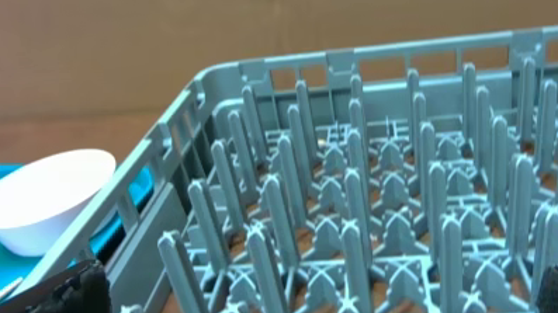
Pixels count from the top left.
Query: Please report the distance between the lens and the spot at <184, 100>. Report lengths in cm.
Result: 43.0 centimetres
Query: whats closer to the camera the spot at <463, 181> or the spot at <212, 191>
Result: The spot at <463, 181>
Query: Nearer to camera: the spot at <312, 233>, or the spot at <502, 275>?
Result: The spot at <502, 275>
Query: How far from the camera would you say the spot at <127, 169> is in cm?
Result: 33.1 centimetres
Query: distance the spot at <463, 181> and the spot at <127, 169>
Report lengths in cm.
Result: 25.8 centimetres
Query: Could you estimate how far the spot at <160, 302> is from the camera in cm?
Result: 35.0 centimetres
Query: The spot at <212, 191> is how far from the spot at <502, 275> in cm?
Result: 24.7 centimetres
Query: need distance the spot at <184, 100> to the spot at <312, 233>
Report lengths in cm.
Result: 17.0 centimetres
